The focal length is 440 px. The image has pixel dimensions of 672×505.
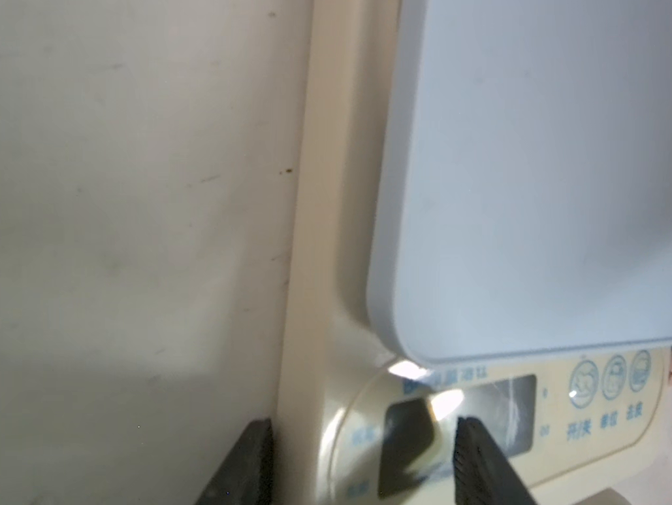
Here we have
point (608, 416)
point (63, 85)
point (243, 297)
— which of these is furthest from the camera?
point (608, 416)

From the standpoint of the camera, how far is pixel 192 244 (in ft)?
0.289

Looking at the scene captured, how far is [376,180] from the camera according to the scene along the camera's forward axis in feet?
0.257

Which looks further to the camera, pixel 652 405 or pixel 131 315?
pixel 652 405

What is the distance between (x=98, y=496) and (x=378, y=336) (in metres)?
0.059

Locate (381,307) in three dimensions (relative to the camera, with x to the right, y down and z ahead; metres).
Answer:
(0.008, 0.009, 0.077)

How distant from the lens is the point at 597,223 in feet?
0.313

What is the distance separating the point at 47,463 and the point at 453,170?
85mm

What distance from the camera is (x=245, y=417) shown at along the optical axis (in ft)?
0.330

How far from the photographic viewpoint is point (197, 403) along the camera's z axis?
0.095m

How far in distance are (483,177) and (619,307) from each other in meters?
0.054

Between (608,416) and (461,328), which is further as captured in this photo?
(608,416)

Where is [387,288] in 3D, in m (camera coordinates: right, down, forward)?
(0.009, 0.005, 0.075)

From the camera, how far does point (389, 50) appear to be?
74 mm

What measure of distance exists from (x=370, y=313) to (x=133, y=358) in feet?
0.148

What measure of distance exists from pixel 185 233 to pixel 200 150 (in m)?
0.015

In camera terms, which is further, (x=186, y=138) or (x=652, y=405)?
(x=652, y=405)

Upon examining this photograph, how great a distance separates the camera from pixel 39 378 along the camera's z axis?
0.268ft

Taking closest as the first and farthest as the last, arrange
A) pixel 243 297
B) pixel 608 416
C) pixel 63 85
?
pixel 63 85 < pixel 243 297 < pixel 608 416

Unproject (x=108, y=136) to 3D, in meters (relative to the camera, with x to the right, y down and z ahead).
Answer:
(-0.039, -0.019, 0.077)

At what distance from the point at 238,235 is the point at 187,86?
0.095 feet

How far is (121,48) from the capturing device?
0.246 feet

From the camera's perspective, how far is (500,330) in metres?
0.087
